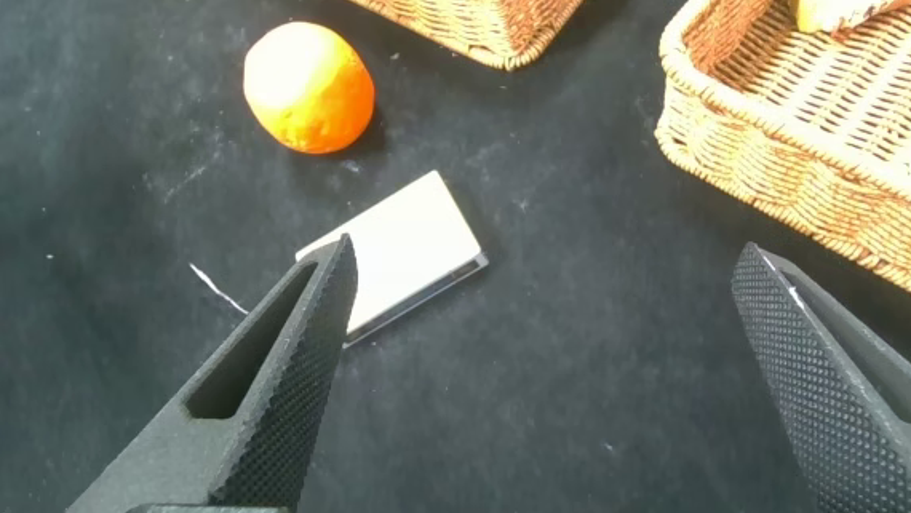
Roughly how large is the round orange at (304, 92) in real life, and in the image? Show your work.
Real span ≈ 7.0 cm
Endpoints: (267, 130), (351, 46)
Span in pixels = √((351 − 267)² + (130 − 46)²) = 119 px
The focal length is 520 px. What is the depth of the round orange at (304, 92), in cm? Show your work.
Depth = focal length × real span ÷ span in pixels = 520 × 7.0 ÷ 119 = 30.6 cm
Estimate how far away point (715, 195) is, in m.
0.274
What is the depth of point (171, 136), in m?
0.387
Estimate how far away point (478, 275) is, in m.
0.292
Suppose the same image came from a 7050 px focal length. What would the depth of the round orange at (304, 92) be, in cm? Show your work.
Depth = focal length × real span ÷ span in pixels = 7050 × 7.0 ÷ 119 = 414.7 cm
